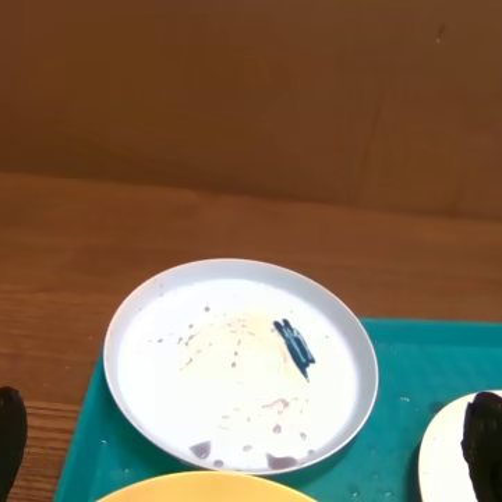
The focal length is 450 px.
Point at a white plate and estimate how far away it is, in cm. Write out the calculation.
Location: (211, 389)
Endpoints: (105, 350), (377, 381)
Apparent size = √((377 − 105)² + (381 − 350)²) = 274 px
True size ≈ 18.1 cm
Depth = focal length × true size / apparent size = 450 × 18.1 / 274 = 29.7 cm
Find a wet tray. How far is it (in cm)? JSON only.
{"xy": [444, 360], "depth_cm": 36.1}
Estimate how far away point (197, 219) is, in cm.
53.9
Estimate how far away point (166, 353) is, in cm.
32.2
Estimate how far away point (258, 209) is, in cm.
58.0
